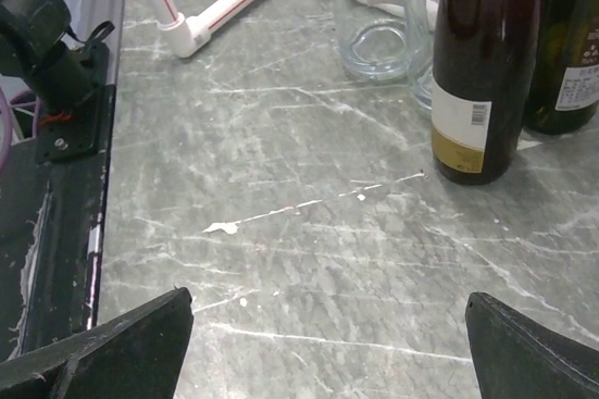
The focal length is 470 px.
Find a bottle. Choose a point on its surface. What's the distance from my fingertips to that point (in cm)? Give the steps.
Where the fingertips would meet: at (326, 304), depth: about 14.9 cm
Bottle: at (487, 17), depth: about 29.5 cm
Forward = object depth - fingertip depth = 29.5 - 14.9 = 14.6 cm
Right of the fingertips: about 9.6 cm
Down from the fingertips: about -16.1 cm
Total distance = sqrt(forward^2 + right^2 + down^2) = sqrt(14.6^2 + 9.6^2 + (-16.1)^2) = 23.8 cm
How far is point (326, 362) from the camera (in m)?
0.36
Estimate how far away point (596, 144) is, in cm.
43.1
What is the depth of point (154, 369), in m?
0.12
